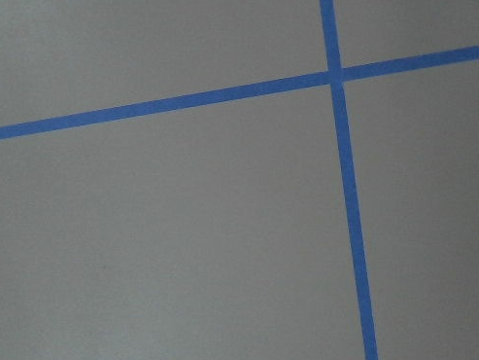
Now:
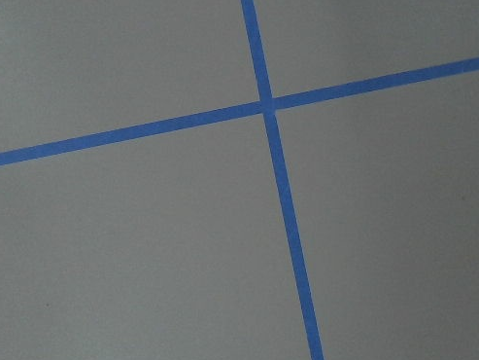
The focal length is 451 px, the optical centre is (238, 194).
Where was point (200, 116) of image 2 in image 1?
[264, 85]
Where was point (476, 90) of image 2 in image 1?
out of view
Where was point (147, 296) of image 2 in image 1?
[202, 264]
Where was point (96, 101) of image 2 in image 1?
[159, 66]
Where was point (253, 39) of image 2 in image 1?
[324, 5]
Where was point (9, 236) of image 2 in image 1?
[70, 198]
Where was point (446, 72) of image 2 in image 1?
out of view
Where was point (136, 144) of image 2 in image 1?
[197, 112]
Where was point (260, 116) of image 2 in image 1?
[328, 87]
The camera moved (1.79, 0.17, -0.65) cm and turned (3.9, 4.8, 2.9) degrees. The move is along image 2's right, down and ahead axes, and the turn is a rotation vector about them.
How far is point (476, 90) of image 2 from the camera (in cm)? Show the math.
In image 1: out of view, so can't triangulate
Depth by eye ≈ 36.4 cm
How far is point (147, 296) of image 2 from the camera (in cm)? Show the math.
In image 1: (202, 264)
Lens distortion: small
With the camera's turn undone = (202, 264) rotated by (-3.9, -4.8, -2.9) degrees = (167, 299)
Parallax in x = 167 - 147 = 20 px
Pixels from centre = 167 - 238 = -71 px
Depth = (focal length · move right - pixels from centre · move ahead) / parallax = (451 · 1.79 - (-71) · (-0.65)) / 20 = (807.29 - 46.15) / 20 = 761.14 / 20 = 38.1 cm
